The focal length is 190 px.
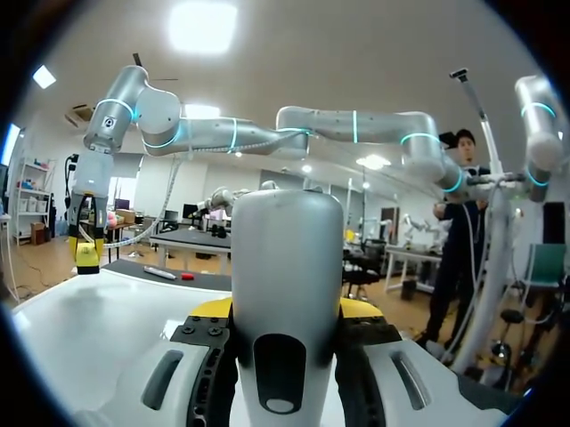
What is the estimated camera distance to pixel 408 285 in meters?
2.532

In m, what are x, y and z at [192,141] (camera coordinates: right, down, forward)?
(-0.230, -0.187, 0.380)

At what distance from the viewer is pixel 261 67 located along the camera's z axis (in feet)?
5.232

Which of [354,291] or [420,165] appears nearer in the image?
[420,165]

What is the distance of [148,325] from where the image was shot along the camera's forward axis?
19.8 cm

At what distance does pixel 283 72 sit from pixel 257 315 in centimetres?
237.2

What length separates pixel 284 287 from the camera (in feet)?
0.223

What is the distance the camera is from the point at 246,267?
0.072 metres

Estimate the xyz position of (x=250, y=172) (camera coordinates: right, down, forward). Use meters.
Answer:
(-0.981, -1.214, 4.609)

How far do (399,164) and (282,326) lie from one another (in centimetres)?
454.7

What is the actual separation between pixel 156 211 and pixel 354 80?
479.8cm

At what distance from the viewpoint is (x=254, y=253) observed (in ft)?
0.232

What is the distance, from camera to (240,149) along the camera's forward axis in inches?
17.76

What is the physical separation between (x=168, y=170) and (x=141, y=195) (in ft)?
3.252

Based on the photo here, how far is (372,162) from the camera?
377.1cm

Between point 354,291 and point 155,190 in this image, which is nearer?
point 354,291

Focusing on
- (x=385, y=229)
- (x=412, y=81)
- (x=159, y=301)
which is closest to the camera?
(x=159, y=301)

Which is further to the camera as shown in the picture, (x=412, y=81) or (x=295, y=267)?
(x=412, y=81)

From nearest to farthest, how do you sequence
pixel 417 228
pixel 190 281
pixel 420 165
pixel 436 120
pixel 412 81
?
1. pixel 420 165
2. pixel 190 281
3. pixel 412 81
4. pixel 436 120
5. pixel 417 228

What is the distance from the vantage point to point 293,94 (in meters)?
2.117

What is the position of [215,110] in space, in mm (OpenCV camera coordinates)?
(-1184, -1765, 2508)

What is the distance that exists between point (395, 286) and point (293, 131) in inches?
139.67

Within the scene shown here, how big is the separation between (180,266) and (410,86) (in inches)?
173.81
